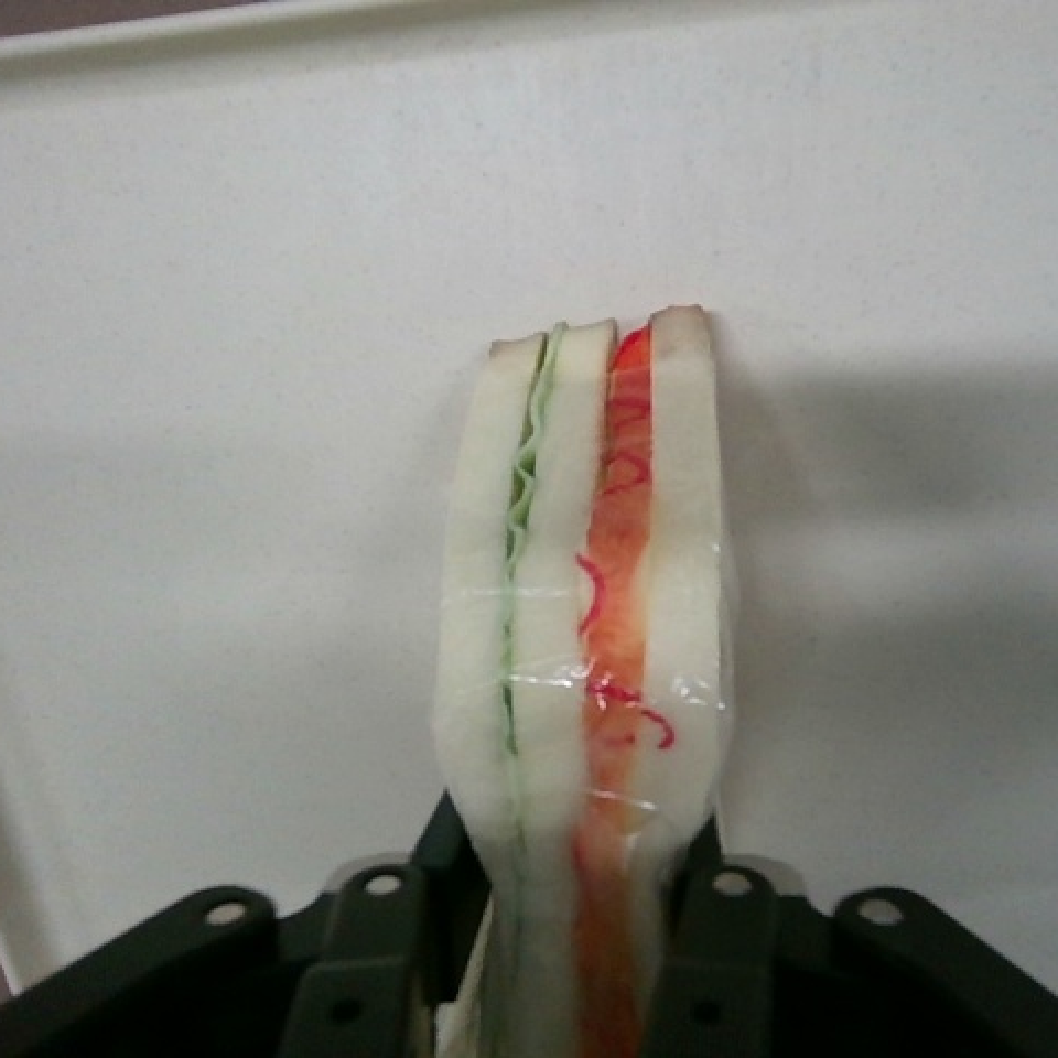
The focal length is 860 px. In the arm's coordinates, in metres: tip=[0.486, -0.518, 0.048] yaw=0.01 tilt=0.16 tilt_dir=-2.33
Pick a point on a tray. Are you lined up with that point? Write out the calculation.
Tray: pixel (1039, 331)
Going straight down, the gripper lands at: (583, 814)
Error right in the picture ≈ 0.088 m
Error up in the picture ≈ 0.088 m
Picture right, in the arm's axes = (cos(yaw), sin(yaw)) = (cos(0.01), sin(0.01)) = (1.000, 0.010)
Picture up, in the arm's axes = (-sin(yaw), cos(yaw)) = (-0.010, 1.000)
Move = error right × picture right + error up × picture up = 0.088 × (1.000, 0.010) + 0.088 × (-0.010, 1.000) = (0.087, 0.089) m
New position = tip + move = (0.486, -0.518) + (0.087, 0.089) = (0.573, -0.429) m
Length of the move = √(0.087² + 0.089²) = 0.124 m
Lined up (within 0.02 m)? 0.124 ≥ 0.02, so no
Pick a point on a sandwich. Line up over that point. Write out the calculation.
Sandwich: pixel (587, 620)
Going straight down, the gripper lands at: (583, 814)
Error right in the picture ≈ 0.005 m
Error up in the picture ≈ 0.048 m
Picture right, in the arm's axes = (cos(yaw), sin(yaw)) = (cos(0.01), sin(0.01)) = (1.000, 0.010)
Picture up, in the arm's axes = (-sin(yaw), cos(yaw)) = (-0.010, 1.000)
Move = error right × picture right + error up × picture up = 0.005 × (1.000, 0.010) + 0.048 × (-0.010, 1.000) = (0.005, 0.048) m
New position = tip + move = (0.486, -0.518) + (0.005, 0.048) = (0.491, -0.470) m
Length of the move = √(0.005² + 0.048²) = 0.048 m
Lined up before the move (within 0.02 m)? 0.048 ≥ 0.02, so no
